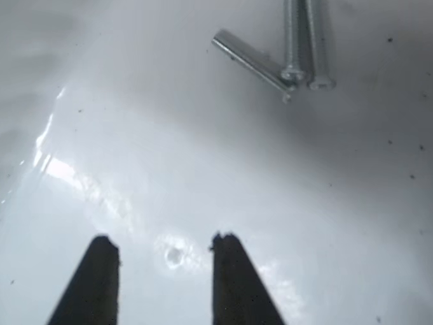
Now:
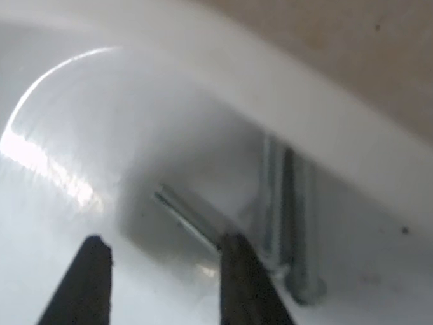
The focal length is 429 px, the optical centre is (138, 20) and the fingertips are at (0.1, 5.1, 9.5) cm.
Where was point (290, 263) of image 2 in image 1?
[306, 71]
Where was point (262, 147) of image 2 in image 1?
out of view
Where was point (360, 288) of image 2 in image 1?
[361, 88]
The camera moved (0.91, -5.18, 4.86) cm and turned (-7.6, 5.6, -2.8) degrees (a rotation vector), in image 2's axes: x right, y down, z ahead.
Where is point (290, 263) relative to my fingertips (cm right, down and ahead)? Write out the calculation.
Same point in image 1: (306, 71)
Lens distortion: small
Corrected for the turn = (306, 71) rotated by (7.6, -5.6, 2.8) degrees = (257, 20)
Parallax in y = 20 − 263 = -243 px
Pixels from centre = 20 − 20 = 0 px
Depth = (focal length × move down − pixels from centre × move ahead) ÷ parallax = (429 × (-5.18) − 0 × 4.86) ÷ (-243) = (-2222.22 − 0) ÷ (-243) = -2222.22 ÷ (-243) = 9.1 cm
Right of the camera ≈ 3.2 cm
Down from the camera ≈ 4.8 cm
From the fingertips = (right, down, depth) − fingertips = (3.2, 4.8, 9.1) − (0.1, 5.1, 9.5) = (3.1, -0.3, -0.4) cm
Between the fingers? maybe
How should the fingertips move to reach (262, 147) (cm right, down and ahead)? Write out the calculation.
Same point in image 1: out of view, so can't triangulate
Depth by eye ≈ 9.6 cm
Right of the camera ≈ 2.8 cm
Down from the camera ≈ 2.6 cm
From the fingertips = (right, down, depth) − fingertips = (2.8, 2.6, 9.6) − (0.1, 5.1, 9.5) = (2.7, -2.5, 0.1) cm
Between the fingers? no
